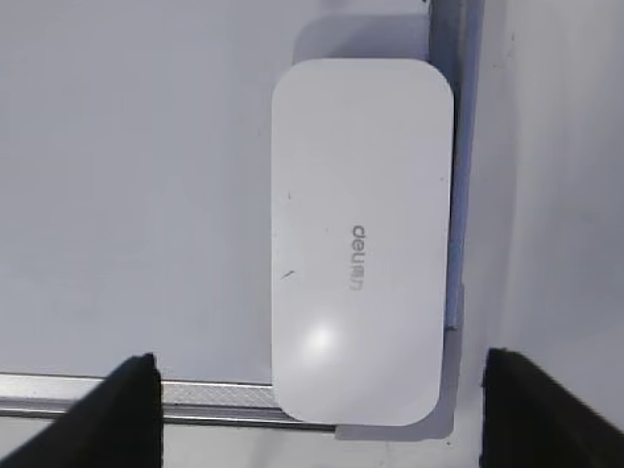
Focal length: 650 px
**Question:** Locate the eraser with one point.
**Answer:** (359, 243)

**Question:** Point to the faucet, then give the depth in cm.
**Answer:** not found

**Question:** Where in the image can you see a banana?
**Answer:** not in frame

